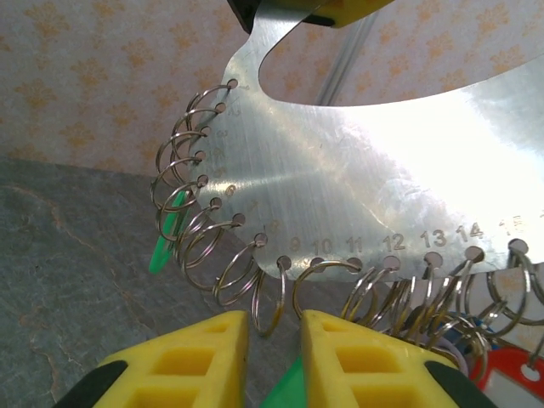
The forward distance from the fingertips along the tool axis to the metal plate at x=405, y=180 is 1.5 centimetres.
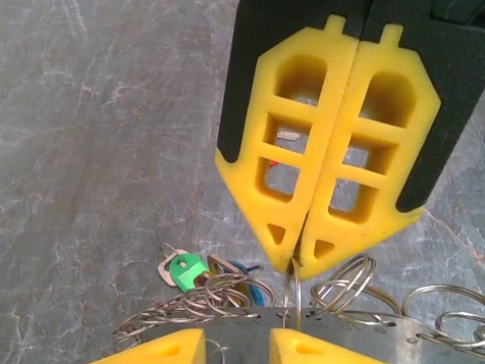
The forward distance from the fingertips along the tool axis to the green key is 14.5 centimetres.
